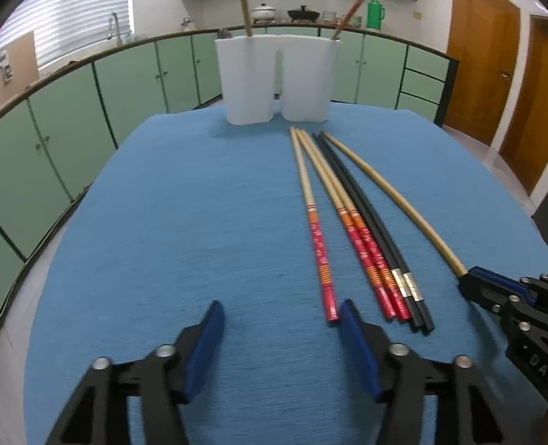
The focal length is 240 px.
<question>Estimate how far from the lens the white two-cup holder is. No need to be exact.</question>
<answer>0.25 metres.</answer>
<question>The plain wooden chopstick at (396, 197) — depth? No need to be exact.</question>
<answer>0.18 metres.</answer>
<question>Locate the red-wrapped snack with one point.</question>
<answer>Not in view.</answer>
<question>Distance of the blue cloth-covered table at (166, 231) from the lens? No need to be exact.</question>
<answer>0.16 metres.</answer>
